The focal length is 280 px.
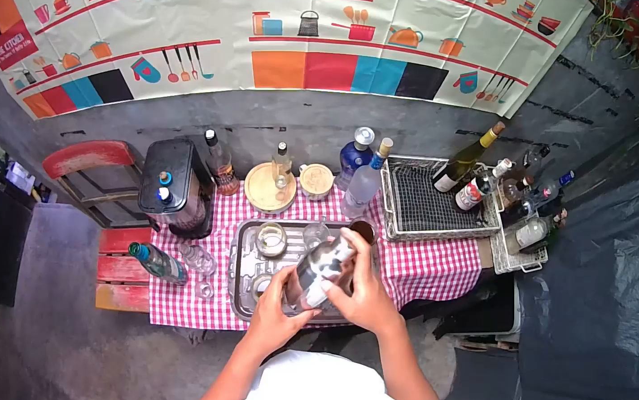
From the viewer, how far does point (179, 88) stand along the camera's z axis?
53.9 centimetres

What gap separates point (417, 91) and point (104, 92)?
30.52 inches

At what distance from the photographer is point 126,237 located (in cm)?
103.8

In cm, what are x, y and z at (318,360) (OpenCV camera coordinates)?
(-0.1, 31.0, 47.2)

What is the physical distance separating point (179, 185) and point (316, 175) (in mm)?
406

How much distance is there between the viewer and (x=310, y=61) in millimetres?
515

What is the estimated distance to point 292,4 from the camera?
0.39 metres

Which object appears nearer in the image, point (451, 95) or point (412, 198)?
point (451, 95)

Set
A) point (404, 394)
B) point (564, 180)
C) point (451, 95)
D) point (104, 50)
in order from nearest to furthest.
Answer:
point (404, 394), point (104, 50), point (451, 95), point (564, 180)

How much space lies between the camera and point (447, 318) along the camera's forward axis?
4.374 feet

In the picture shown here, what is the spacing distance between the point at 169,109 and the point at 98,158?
14.74 inches

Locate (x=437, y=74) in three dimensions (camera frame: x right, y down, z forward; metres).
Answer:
(0.271, -0.283, 0.543)

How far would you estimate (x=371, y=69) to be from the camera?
0.54 metres

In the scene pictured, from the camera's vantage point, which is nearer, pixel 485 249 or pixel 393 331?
pixel 393 331

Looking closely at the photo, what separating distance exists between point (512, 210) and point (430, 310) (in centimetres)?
79.4

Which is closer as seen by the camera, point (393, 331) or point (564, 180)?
point (393, 331)

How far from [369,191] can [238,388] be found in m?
0.57

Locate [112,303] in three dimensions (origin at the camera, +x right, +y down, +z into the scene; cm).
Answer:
(-88.0, 45.1, 87.2)

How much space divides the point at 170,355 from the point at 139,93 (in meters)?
1.36

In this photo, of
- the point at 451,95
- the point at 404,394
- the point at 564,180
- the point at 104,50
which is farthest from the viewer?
the point at 564,180

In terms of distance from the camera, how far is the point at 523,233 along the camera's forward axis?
737 millimetres

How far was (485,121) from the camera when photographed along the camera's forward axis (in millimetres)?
708

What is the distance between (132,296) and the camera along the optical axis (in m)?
0.93
